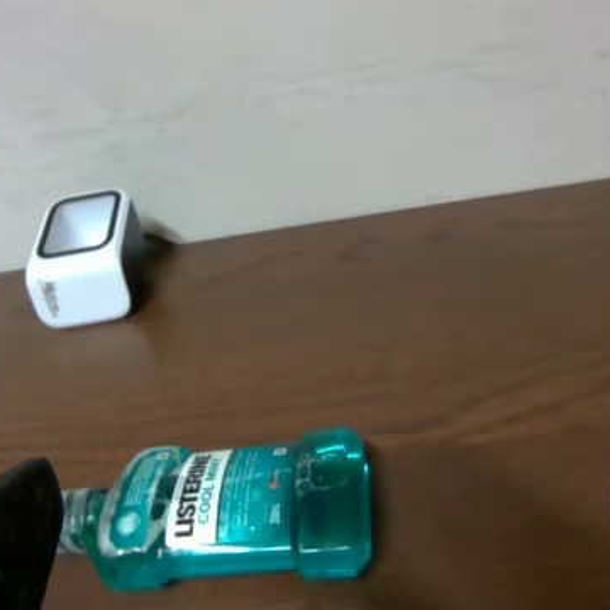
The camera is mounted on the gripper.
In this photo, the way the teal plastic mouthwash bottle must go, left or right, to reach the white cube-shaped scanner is left.
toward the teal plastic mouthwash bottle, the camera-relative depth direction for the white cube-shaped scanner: closer
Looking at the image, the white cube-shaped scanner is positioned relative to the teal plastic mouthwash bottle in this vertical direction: up.
